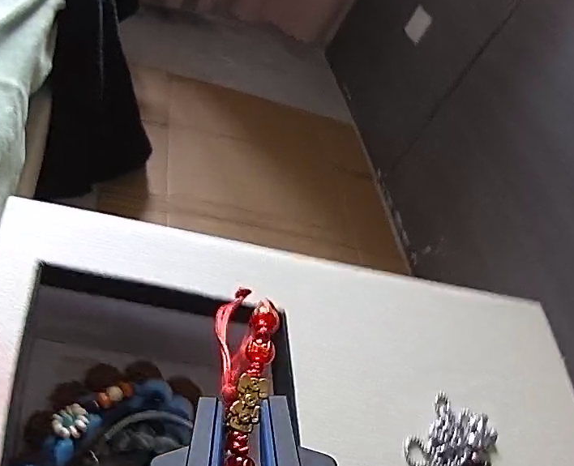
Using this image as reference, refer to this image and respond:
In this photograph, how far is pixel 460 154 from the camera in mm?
1029

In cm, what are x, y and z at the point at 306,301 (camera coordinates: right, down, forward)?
(1.1, 4.1, 29.5)

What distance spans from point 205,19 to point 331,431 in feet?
4.92

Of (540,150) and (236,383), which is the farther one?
(540,150)

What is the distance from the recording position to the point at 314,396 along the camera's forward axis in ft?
0.83

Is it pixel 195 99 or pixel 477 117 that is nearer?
pixel 477 117

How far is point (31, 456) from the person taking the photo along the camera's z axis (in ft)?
0.47

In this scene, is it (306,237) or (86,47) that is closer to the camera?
(86,47)

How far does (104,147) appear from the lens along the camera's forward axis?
0.77 m

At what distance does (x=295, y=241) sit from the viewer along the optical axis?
1.00 meters

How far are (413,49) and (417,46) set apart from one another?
0.02m

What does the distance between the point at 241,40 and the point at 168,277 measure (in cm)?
138.8

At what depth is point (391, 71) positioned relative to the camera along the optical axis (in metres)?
1.32

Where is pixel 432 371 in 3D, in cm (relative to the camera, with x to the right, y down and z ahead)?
(9.6, 8.8, 30.6)

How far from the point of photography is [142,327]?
0.649 ft

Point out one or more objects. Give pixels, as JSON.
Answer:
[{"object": "red cord bracelet", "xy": [247, 400]}, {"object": "black jewelry box", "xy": [40, 319]}]

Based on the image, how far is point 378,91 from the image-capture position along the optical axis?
1.36m

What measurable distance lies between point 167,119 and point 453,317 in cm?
88.8
